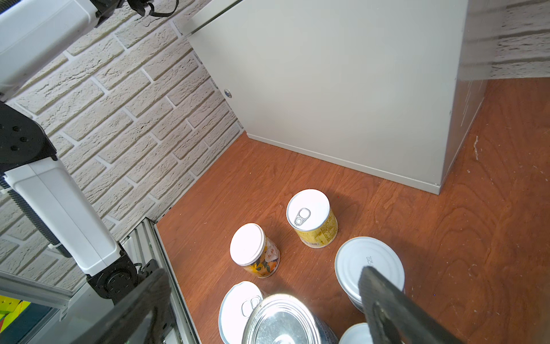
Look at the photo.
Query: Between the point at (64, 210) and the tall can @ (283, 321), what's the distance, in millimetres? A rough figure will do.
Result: 362 millimetres.
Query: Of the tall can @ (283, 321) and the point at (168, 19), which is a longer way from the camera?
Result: The point at (168, 19).
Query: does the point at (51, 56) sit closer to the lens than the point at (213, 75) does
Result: Yes.
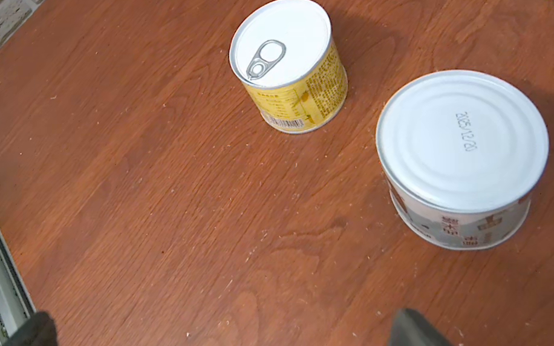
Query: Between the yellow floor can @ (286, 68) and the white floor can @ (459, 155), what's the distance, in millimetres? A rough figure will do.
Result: 115 millimetres.
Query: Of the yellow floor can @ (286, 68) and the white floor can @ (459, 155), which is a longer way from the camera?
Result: The yellow floor can.
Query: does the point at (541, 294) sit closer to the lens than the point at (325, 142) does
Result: Yes.
